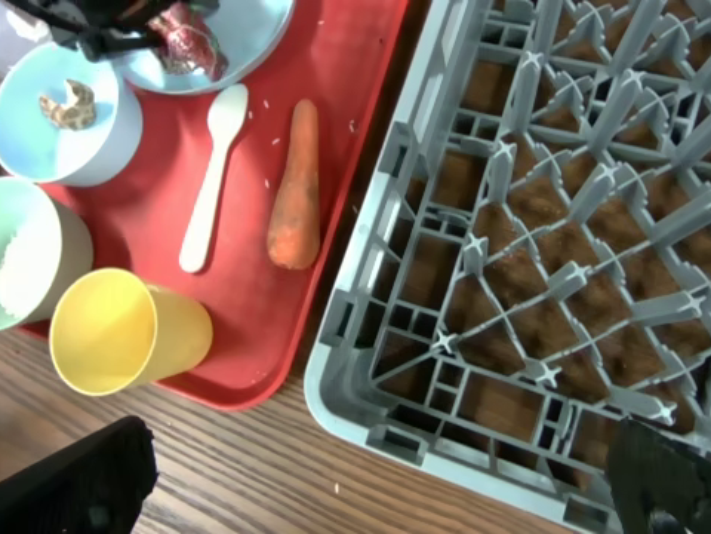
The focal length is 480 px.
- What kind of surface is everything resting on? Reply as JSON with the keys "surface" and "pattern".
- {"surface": "table", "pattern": "wood grain"}
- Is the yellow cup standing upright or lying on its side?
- The yellow cup is lying on its side.
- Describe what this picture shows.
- A red tray holding a carrot, a white spoon, a yellow cup and some bowls sits beside a grey plastic dish rack on a wood-grain surface.
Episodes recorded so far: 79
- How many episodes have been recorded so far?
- 79 episodes
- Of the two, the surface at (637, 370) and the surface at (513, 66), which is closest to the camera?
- The surface at (637, 370).
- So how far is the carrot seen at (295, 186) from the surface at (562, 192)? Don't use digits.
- Eighteen centimetres.
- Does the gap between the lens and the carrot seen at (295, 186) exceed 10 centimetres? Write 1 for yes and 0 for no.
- 1
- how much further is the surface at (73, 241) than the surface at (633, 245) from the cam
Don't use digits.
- Six centimetres.
